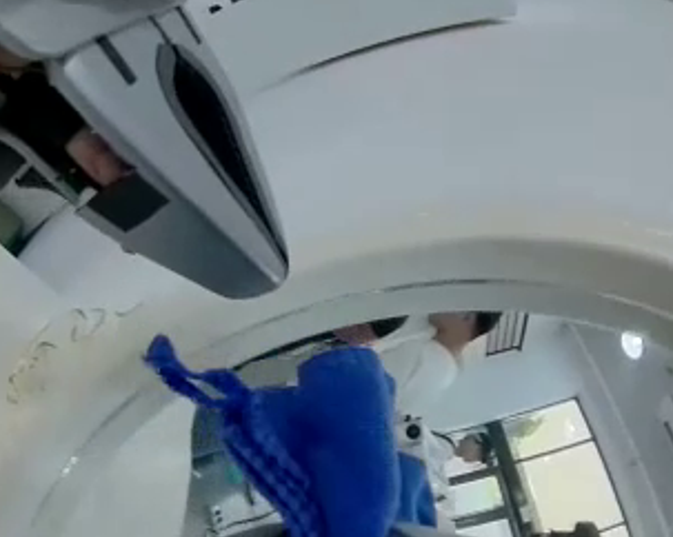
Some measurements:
Point to the cloth, then give the depth in metres.
(327, 507), 0.069 m
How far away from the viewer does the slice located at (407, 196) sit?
I can't tell, because I don't see any slice.
Give the depth of the surface at (534, 247) relative to the camera.
The depth is 0.170 m.
